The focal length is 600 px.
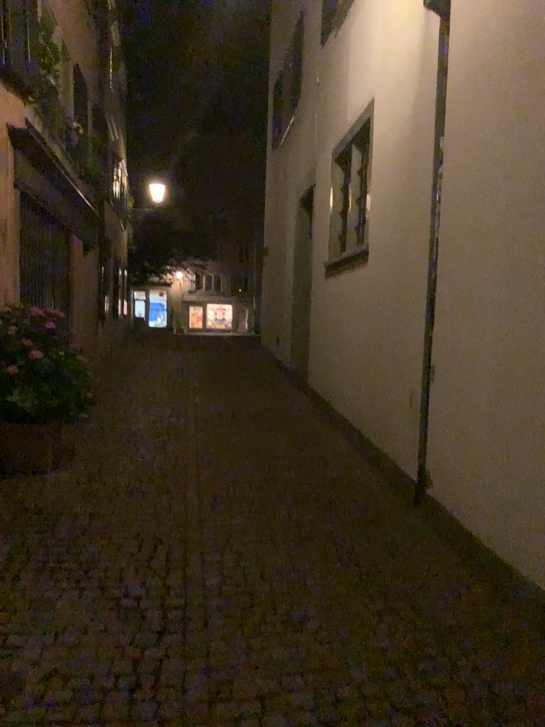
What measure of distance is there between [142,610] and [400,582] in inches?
51.4

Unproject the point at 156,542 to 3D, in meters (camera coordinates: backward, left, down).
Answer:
(-3.61, 0.69, 1.11)

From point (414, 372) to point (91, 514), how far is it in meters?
2.35

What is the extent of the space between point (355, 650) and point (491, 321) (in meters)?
1.74

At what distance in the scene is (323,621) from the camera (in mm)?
2758

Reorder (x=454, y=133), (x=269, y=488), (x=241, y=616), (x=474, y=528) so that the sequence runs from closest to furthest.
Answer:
1. (x=241, y=616)
2. (x=474, y=528)
3. (x=454, y=133)
4. (x=269, y=488)

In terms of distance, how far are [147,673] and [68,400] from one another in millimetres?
2787

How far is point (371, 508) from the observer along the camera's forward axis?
13.5 ft

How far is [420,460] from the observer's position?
404cm

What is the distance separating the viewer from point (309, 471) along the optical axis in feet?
16.0

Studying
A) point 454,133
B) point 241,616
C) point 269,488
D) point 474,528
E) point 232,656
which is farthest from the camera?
point 269,488

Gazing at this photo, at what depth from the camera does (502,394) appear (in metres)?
3.01

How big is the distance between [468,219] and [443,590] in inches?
79.4

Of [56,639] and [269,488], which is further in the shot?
[269,488]

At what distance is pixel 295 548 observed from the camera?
11.7 ft

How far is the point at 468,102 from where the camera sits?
3.44 m

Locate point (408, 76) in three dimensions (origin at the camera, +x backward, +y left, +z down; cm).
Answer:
(-439, -100, -202)

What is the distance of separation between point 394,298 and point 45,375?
274 centimetres

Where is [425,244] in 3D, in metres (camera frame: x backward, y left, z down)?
(-4.11, -1.05, -0.76)

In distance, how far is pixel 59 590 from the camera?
2.99 m

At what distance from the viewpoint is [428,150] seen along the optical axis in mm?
4035

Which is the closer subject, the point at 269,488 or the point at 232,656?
the point at 232,656

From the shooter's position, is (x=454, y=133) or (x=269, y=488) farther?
(x=269, y=488)
